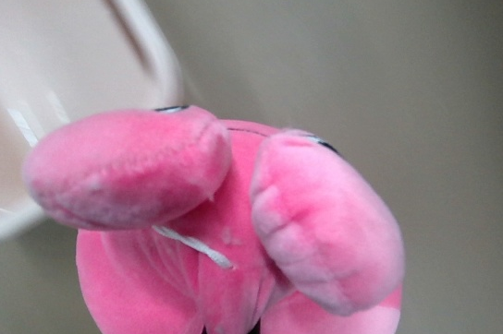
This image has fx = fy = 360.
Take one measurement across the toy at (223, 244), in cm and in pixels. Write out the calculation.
Actual size: about 13.7 cm
Edge pixels: (80, 277), (385, 207)
Apparent size = sqrt((385 - 80)^2 + (277 - 207)^2) = 313 px
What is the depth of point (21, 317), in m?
0.424
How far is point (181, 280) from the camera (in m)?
0.146
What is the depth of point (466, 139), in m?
0.384
